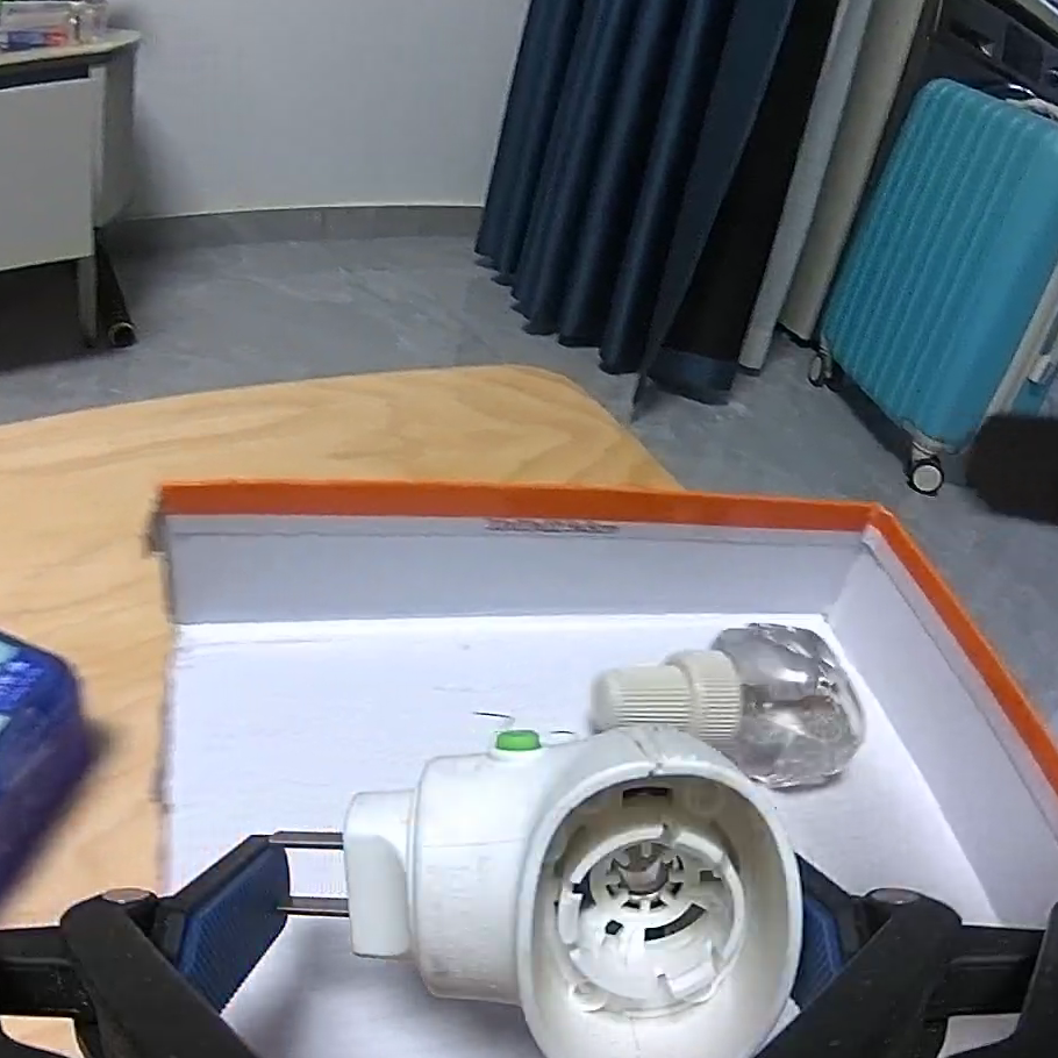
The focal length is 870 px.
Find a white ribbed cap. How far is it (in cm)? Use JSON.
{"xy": [693, 694], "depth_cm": 21.9}
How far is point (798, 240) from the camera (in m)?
1.185
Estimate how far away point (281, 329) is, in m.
1.181
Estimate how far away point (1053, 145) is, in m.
0.835
